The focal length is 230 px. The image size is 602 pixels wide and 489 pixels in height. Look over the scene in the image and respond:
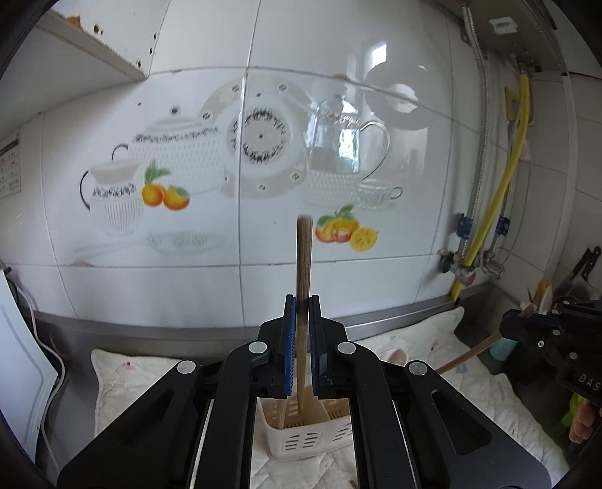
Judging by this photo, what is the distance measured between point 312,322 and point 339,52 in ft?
1.019

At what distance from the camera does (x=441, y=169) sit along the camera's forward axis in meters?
0.326

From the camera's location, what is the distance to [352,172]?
292 mm

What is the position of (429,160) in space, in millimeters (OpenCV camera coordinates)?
(200, -132, 314)

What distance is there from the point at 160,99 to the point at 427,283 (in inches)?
21.14

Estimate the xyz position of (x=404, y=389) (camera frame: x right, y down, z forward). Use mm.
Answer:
(33, 48, 60)

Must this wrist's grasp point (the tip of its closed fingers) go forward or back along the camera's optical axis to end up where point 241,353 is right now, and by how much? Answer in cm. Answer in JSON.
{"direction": "back", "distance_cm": 5.4}

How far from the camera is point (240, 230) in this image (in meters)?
0.282

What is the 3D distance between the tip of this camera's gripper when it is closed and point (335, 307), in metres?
0.258

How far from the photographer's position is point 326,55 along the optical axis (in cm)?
22.1

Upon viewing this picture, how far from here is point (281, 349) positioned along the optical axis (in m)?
0.080

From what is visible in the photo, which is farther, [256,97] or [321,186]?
[321,186]

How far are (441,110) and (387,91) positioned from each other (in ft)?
0.373

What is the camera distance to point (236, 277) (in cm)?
30.5

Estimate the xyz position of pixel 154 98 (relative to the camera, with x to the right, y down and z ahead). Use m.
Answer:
(-0.175, -0.170, 0.189)

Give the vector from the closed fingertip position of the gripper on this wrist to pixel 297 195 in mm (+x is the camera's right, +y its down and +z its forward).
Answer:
(-7, -94, 154)

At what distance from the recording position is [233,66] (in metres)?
0.202

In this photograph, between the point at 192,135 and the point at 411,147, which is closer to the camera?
the point at 192,135

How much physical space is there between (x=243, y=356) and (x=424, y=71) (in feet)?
1.375

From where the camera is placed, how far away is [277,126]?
0.246m

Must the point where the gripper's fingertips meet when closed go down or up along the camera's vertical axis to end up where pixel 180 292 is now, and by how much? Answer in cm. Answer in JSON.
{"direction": "down", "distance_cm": 3.5}

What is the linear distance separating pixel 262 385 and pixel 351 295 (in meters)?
0.323

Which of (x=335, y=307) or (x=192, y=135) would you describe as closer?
(x=192, y=135)

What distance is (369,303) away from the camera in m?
0.391

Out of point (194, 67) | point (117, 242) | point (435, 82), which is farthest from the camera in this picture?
point (435, 82)

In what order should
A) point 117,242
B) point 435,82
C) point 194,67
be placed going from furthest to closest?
point 435,82, point 117,242, point 194,67

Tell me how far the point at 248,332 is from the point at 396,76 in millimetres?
444
